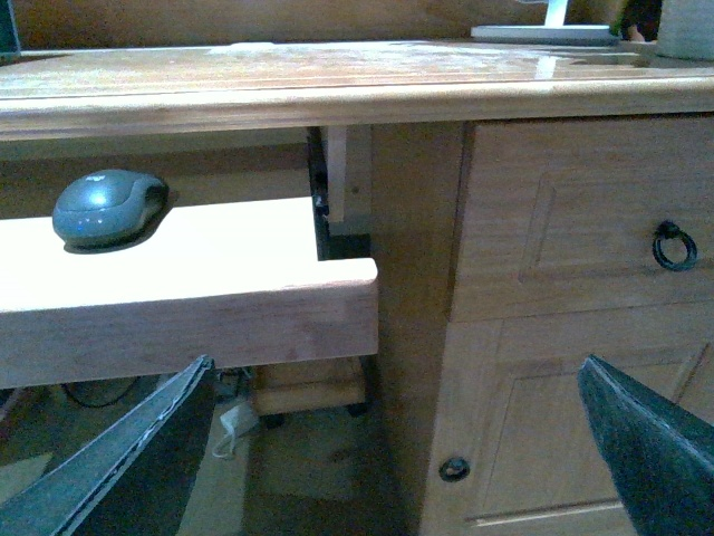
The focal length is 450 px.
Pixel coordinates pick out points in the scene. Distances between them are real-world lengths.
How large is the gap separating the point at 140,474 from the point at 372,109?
0.928 ft

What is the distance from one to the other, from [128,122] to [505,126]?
0.879 feet

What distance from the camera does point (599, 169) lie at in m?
0.364

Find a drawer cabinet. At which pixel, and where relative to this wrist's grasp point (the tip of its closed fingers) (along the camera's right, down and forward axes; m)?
[569,223], offset (0.180, -0.066, 0.290)

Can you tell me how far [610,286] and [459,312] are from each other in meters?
0.152

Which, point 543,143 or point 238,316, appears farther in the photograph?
point 543,143

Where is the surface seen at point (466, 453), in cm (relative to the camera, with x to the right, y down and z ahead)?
(13.9, 22.9, 56.0)

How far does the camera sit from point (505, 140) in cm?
34.3

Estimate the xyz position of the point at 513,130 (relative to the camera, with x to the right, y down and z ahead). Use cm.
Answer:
(11.9, -10.9, 33.8)

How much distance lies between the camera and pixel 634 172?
36.8 cm

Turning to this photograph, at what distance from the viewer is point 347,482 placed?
2.834 feet

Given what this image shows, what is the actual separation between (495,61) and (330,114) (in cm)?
21.8

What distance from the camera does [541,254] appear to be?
0.406 m

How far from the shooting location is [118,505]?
0.220 feet

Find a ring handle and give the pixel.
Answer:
(675, 247)

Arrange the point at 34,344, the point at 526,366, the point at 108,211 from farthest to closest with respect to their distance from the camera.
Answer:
the point at 526,366 > the point at 108,211 > the point at 34,344

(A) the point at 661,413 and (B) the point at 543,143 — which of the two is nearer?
(A) the point at 661,413

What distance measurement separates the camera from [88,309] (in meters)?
0.203

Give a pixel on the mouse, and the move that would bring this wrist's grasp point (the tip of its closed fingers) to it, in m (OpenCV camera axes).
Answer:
(106,208), offset (-0.157, -0.061, 0.162)

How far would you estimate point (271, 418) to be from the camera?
0.970 meters
